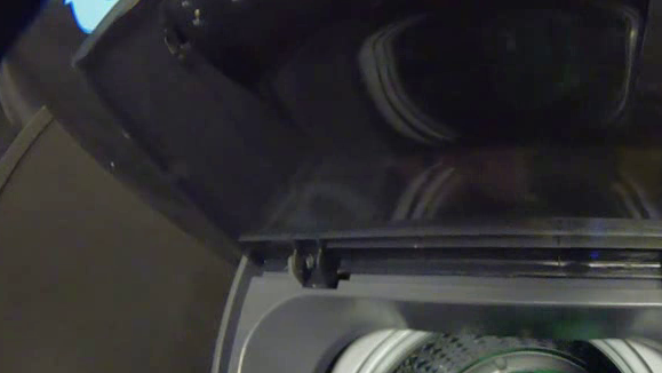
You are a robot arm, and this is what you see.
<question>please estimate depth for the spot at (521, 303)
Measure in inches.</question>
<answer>6 in</answer>
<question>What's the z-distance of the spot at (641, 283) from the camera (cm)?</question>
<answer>13 cm</answer>
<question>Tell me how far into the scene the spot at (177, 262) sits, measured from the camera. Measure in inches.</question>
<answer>12 in</answer>
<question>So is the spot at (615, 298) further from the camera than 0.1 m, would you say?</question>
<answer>yes</answer>
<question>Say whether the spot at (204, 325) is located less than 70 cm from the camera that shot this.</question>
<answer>yes</answer>
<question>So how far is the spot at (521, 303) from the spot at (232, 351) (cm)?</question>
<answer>23 cm</answer>
